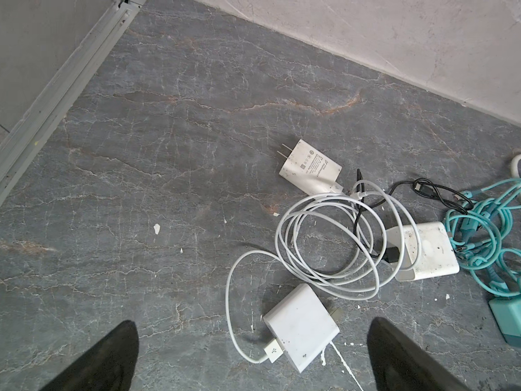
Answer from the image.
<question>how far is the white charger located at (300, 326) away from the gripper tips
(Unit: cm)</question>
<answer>The gap is 13.6 centimetres.</answer>
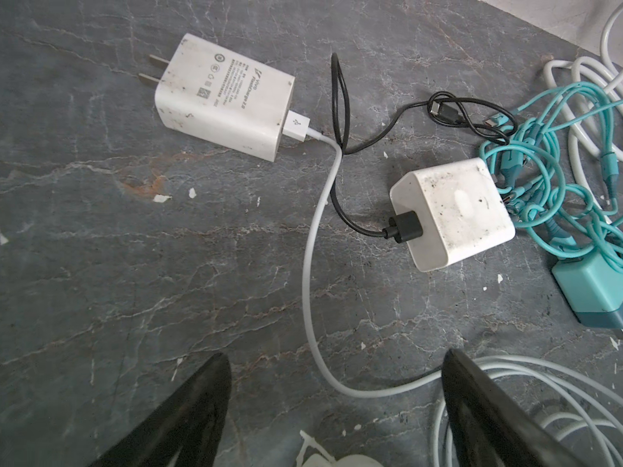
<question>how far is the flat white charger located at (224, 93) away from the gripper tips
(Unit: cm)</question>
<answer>The gap is 13.0 centimetres.</answer>
